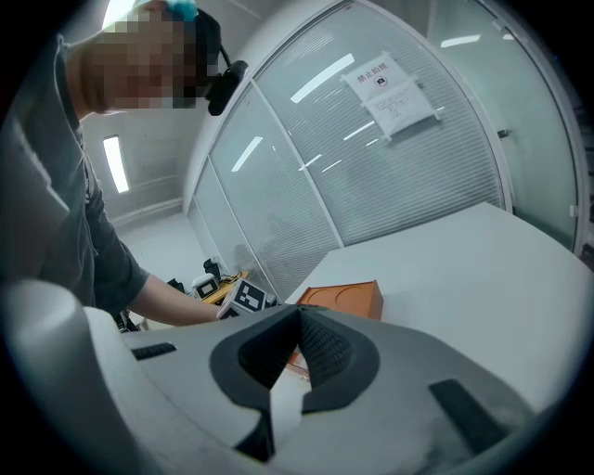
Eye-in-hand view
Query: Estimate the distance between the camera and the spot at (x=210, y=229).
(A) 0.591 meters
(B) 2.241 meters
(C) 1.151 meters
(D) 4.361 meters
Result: B
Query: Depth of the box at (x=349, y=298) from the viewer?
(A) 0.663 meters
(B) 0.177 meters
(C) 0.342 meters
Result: C
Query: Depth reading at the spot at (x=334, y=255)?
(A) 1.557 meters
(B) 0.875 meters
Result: B
